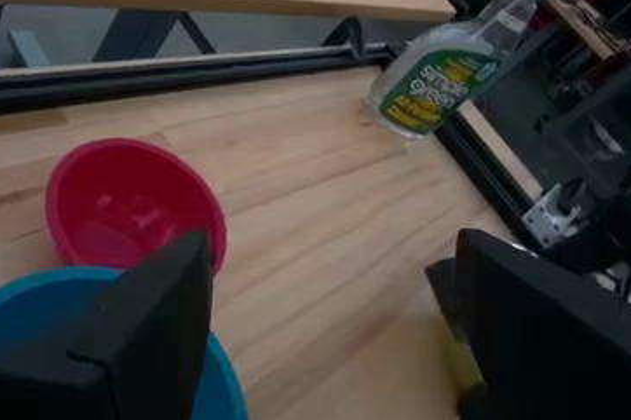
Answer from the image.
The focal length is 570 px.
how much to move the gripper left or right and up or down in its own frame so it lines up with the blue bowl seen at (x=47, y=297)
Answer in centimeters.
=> Left by 13.2 centimeters / down by 10.2 centimeters.
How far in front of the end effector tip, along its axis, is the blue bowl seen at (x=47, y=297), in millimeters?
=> Approx. 141 millimeters.
